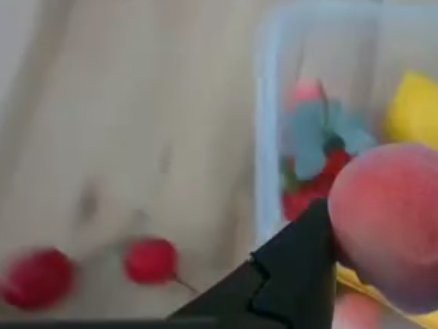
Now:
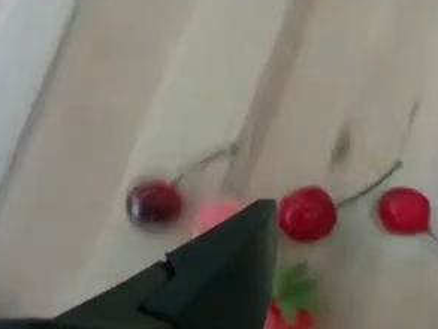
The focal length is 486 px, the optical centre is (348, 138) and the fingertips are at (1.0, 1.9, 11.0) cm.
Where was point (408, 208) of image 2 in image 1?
[150, 258]
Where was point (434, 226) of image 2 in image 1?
[188, 271]
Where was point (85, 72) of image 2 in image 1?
out of view
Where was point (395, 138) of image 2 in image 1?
[144, 190]
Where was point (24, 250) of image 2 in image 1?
out of view
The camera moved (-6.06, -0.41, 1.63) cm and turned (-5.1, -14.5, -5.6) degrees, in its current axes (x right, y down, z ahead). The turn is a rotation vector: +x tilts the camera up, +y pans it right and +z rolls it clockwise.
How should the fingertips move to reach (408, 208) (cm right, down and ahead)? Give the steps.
Match in image 1: (150, 258)
Lens distortion: small
Corrected for the turn = (150, 258) rotated by (5.1, 14.5, 5.6) degrees = (277, 194)
Parallax in x = 277 - 408 = -131 px
Pixels from centre = 277 - 348 = -71 px
Depth = (focal length × move right - pixels from centre × move ahead) / parallax = (486 × (-6.06) - (-71) × 1.63) / (-131) = (-2945.16 - (-115.73)) / (-131) = -2829.43 / (-131) = 21.6 cm
Right of the camera = (x - centre x) × depth / focal length = (408 - 348) × 21.6 / 486 = 2.7 cm
Down from the camera = (y - centre y) × depth / focal length = (208 - 138) × 21.6 / 486 = 3.1 cm
From the fingertips = (right, down, depth) - fingertips = (2.7, 3.1, 21.6) - (1.0, 1.9, 11.0) = (1.7, 1.2, 10.6) cm
Between the fingers? no
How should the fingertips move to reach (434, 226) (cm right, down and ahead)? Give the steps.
Match in image 1: (188, 271)
Lens distortion: small
Corrected for the turn = (188, 271) rotated by (5.1, 14.5, 5.6) degrees = (309, 211)
Parallax in x = 309 - 434 = -125 px
Pixels from centre = 309 - 348 = -39 px
Depth = (focal length × move right - pixels from centre × move ahead) / parallax = (486 × (-6.06) - (-39) × 1.63) / (-125) = (-2945.16 - (-63.57)) / (-125) = -2881.59 / (-125) = 23.1 cm
Right of the camera = (x - centre x) × depth / focal length = (434 - 348) × 23.1 / 486 = 4.1 cm
Down from the camera = (y - centre y) × depth / focal length = (226 - 138) × 23.1 / 486 = 4.2 cm
From the fingertips = (right, down, depth) - fingertips = (4.1, 4.2, 23.1) - (1.0, 1.9, 11.0) = (3.1, 2.3, 12.1) cm
Between the fingers? no
